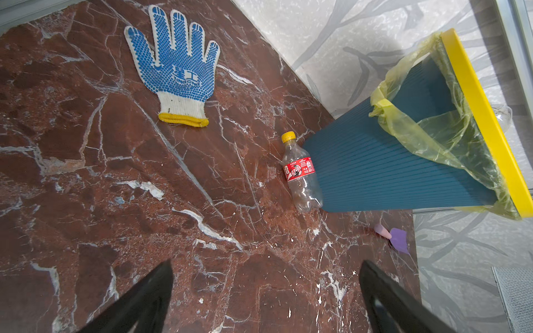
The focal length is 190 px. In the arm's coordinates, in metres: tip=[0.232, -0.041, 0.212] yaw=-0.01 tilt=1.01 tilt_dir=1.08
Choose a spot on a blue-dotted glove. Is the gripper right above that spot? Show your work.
Blue-dotted glove: pixel (178, 75)
Spot straight below the gripper: (170, 257)
Error right in the picture: about -0.035 m (measured parallel to the ground, though from here the point appears right of the landing spot)
Error up in the picture: about 0.268 m
Picture right, in the arm's axes = (cos(yaw), sin(yaw)) = (cos(-0.01), sin(-0.01)) = (1.000, -0.010)
Picture up, in the arm's axes = (-sin(yaw), cos(yaw)) = (0.010, 1.000)
Move = error right * picture right + error up * picture up = -0.035 * (1.000, -0.010) + 0.268 * (0.010, 1.000) = (-0.032, 0.268) m
Goal = tip + move = (0.232, -0.041) + (-0.032, 0.268) = (0.200, 0.227) m
Length of the move = sqrt((-0.032)^2 + 0.268^2) = 0.270 m
Lined up (within 0.02 m)? 0.270 >= 0.02, so no
